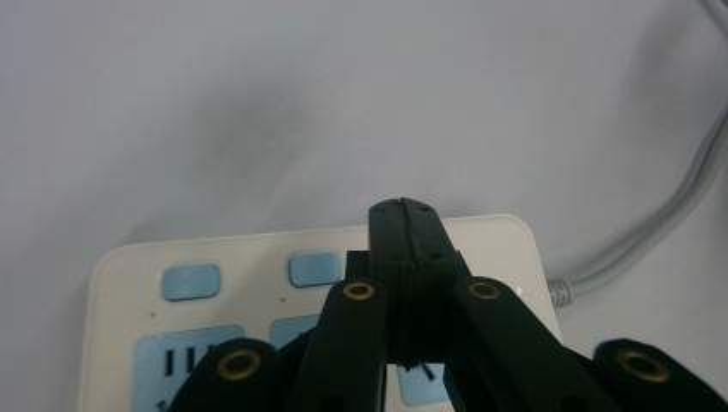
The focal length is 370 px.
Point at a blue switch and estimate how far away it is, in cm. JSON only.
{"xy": [191, 280], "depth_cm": 13.0}
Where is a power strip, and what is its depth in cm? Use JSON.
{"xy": [153, 328], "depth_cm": 12.4}
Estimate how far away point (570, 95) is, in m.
0.226
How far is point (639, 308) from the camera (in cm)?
18.6
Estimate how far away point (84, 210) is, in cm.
16.0
